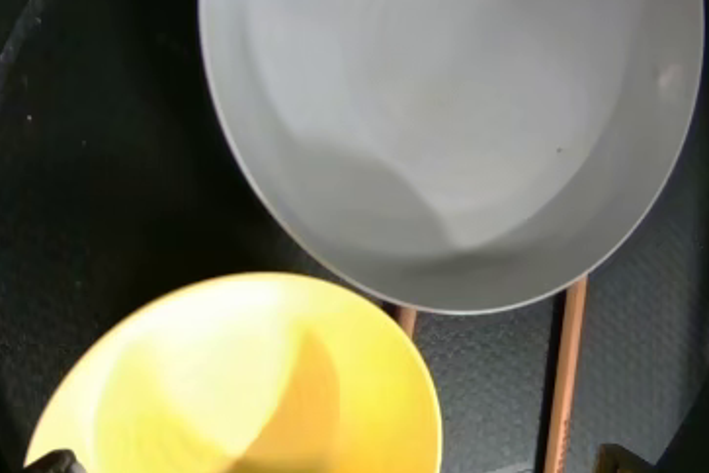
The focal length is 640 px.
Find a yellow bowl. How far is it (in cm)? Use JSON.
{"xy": [243, 413], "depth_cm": 21.9}
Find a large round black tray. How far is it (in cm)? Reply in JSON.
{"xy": [69, 206], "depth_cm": 19.3}
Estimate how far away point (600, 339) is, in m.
0.28
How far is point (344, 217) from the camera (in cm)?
21.7
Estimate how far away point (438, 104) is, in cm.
23.0
